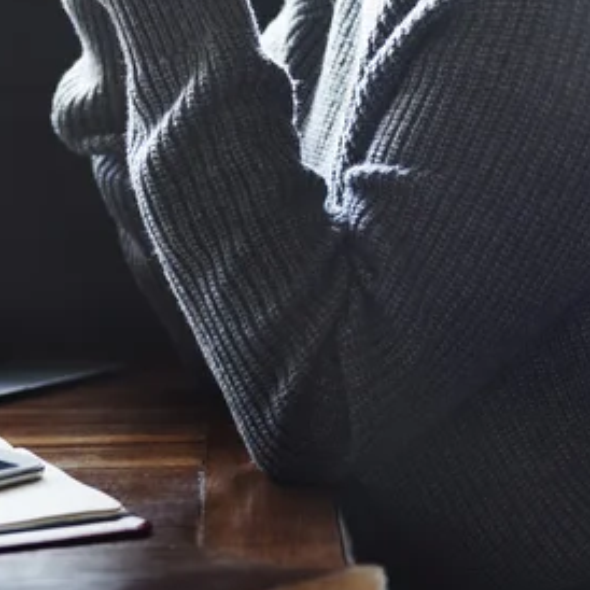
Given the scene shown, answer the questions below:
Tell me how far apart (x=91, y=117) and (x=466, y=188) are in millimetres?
468

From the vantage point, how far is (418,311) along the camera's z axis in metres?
0.98

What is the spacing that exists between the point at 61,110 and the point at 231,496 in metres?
0.50

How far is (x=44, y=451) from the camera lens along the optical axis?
106cm

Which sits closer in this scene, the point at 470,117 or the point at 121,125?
the point at 470,117

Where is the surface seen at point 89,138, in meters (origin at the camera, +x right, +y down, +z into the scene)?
(-0.16, -0.12, 1.36)

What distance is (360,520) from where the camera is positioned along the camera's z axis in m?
1.08

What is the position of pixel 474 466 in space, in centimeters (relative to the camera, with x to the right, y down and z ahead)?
(10, 10, 103)

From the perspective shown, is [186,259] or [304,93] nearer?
[186,259]

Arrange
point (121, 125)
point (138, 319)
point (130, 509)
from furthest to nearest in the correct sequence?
point (138, 319) → point (121, 125) → point (130, 509)

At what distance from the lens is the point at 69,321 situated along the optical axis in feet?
5.27

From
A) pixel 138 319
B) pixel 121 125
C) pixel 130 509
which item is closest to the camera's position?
pixel 130 509

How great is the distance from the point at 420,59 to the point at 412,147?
58 mm

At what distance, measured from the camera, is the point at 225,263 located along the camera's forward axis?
1.00 metres

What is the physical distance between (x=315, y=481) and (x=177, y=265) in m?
0.15

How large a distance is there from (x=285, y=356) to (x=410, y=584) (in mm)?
175

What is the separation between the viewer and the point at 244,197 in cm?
100

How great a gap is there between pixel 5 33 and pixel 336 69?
38 cm

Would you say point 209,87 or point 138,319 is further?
point 138,319

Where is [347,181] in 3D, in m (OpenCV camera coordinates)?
(0.03, -0.07, 1.02)

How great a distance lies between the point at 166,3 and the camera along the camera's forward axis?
3.41ft

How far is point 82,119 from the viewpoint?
4.45ft

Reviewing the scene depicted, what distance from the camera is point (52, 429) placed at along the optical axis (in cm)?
113
